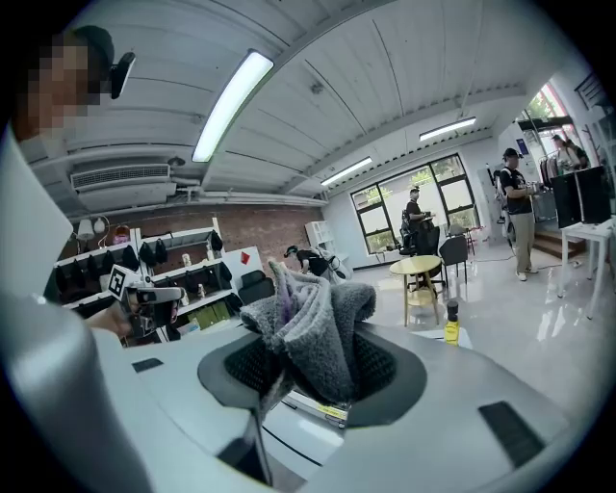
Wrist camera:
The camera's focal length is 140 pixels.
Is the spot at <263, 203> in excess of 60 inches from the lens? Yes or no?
yes

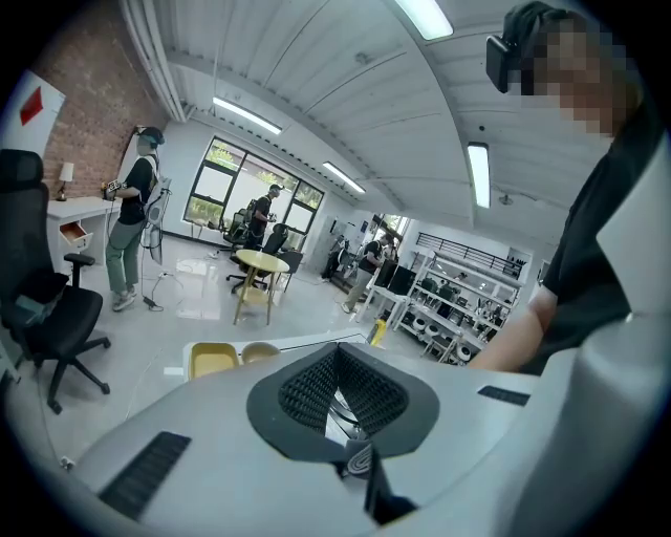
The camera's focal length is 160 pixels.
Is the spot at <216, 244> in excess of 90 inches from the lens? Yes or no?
yes

